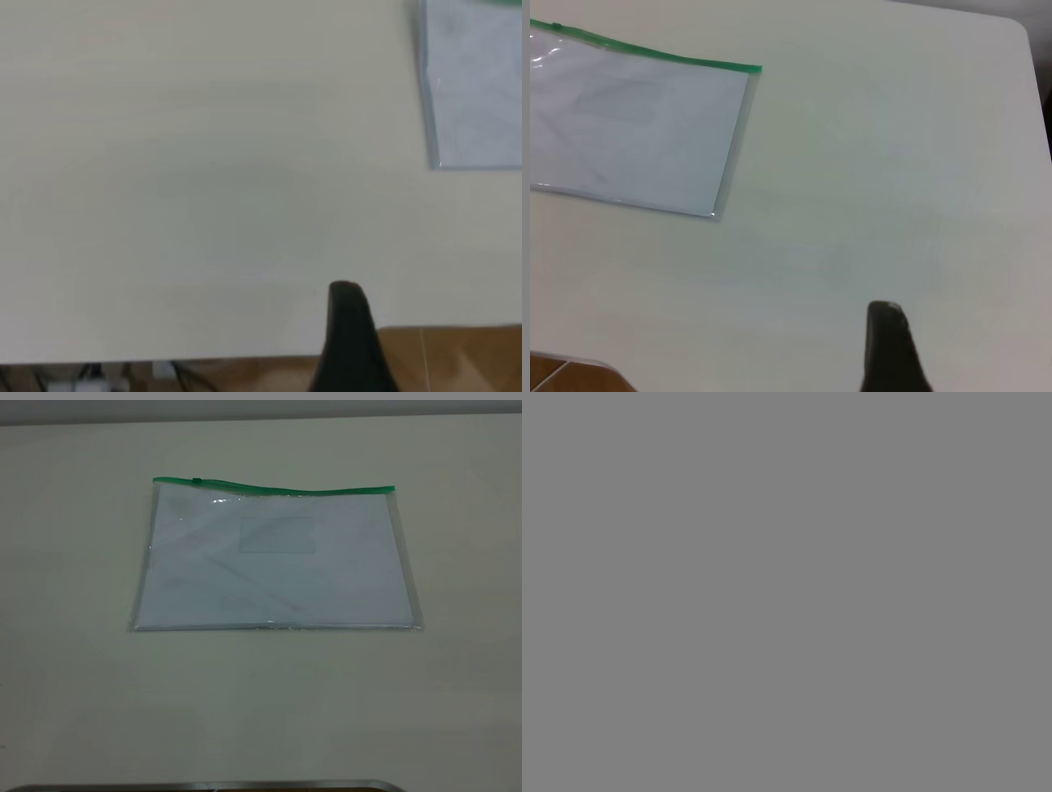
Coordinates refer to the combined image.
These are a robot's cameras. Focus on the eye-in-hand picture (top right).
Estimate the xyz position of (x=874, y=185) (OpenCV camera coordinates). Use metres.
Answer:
(0.099, -0.016, 0.559)

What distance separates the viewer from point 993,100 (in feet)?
2.10

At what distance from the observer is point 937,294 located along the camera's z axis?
495 mm

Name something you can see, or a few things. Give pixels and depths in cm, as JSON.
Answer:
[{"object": "bag", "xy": [636, 131], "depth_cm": 57.6}]

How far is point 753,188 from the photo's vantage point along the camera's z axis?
0.55m

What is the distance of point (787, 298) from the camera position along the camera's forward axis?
48.3 cm

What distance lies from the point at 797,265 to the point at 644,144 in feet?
0.74

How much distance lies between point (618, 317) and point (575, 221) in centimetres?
11.7

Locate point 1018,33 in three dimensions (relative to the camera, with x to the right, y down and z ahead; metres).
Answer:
(0.328, -0.236, 0.710)

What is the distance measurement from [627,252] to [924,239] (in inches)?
12.12

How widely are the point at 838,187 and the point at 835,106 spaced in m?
0.12

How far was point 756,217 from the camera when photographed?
52.8 centimetres

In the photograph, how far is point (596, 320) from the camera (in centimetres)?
46.1

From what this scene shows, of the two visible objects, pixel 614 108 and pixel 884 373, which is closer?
pixel 884 373

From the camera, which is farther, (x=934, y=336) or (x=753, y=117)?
(x=753, y=117)

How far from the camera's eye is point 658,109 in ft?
1.95

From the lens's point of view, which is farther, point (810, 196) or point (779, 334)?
point (810, 196)

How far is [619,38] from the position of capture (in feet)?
2.15
